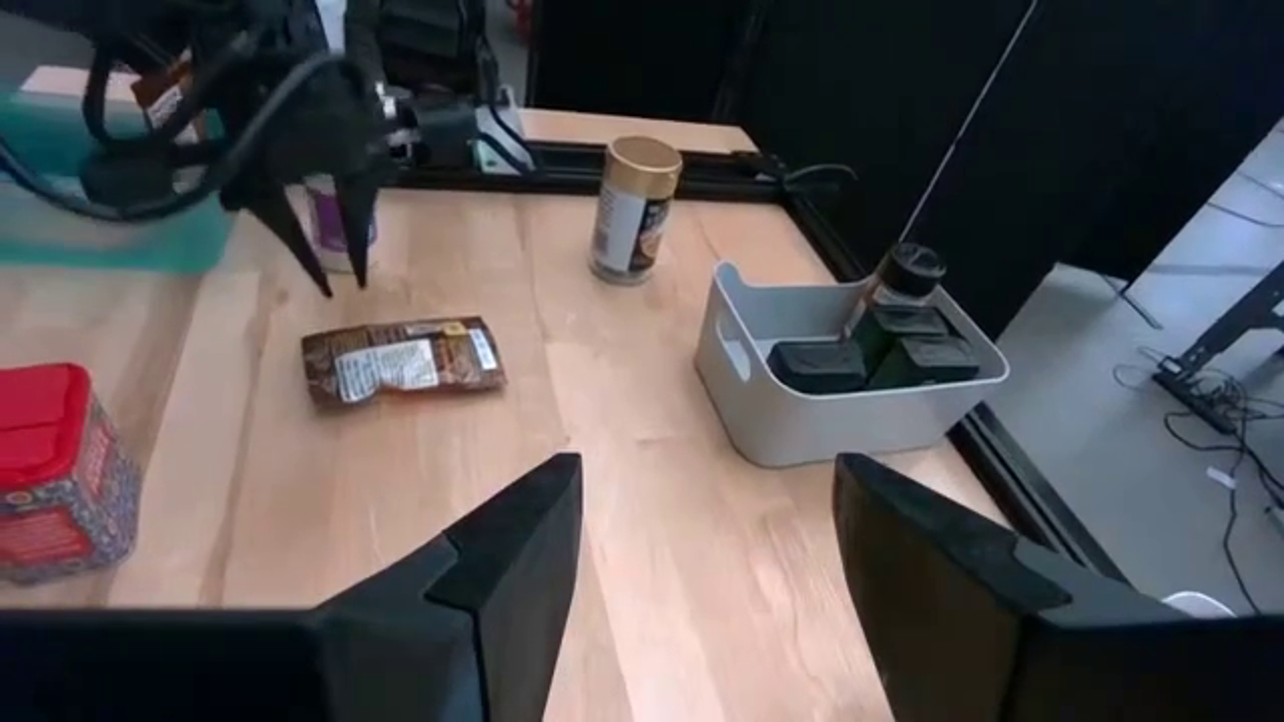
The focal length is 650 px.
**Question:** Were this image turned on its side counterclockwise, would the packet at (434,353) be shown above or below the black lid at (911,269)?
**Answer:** Below

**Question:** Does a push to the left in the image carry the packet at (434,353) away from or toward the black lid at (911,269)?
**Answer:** Away from

